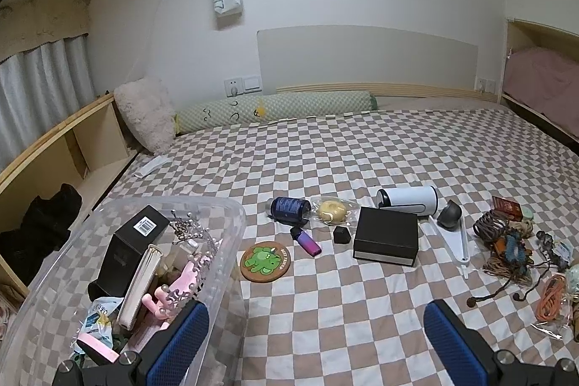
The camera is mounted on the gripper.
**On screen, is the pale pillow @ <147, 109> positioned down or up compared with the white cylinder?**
up

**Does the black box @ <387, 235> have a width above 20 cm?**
no

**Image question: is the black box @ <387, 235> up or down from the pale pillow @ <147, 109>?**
down

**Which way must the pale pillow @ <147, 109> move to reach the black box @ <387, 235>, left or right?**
right

